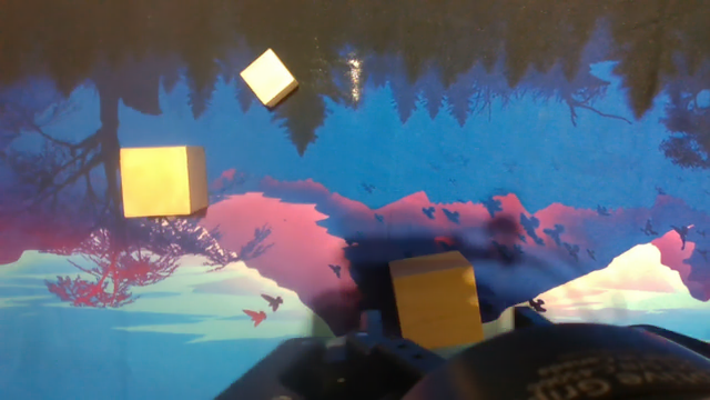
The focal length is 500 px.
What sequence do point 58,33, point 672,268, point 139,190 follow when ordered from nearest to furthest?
point 139,190, point 58,33, point 672,268

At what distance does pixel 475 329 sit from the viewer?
37.7cm

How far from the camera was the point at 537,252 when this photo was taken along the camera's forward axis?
42.9cm

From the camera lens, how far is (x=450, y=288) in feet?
1.22

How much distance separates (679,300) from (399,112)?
291 mm

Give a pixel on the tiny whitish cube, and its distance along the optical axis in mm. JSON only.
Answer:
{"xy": [269, 77], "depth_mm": 382}

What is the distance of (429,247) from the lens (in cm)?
42.7

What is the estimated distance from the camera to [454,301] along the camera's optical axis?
0.37 metres

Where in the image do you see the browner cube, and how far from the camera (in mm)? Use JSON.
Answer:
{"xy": [436, 299], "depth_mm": 372}

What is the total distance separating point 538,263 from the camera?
43.0 cm

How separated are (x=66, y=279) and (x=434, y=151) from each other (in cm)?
32.9

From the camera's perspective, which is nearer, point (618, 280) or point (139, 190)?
point (139, 190)

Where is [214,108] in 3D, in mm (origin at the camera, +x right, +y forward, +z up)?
(-121, 413, 77)

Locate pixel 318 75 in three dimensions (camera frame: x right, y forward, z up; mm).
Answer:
(-35, 411, 104)

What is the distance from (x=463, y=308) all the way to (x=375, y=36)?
226 millimetres

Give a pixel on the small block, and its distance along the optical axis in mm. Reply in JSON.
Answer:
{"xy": [163, 181], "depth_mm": 369}

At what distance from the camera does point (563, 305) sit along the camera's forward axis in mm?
434

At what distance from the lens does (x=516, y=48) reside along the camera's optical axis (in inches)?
16.17

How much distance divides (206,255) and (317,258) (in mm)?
94

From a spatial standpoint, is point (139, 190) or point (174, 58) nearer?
point (139, 190)
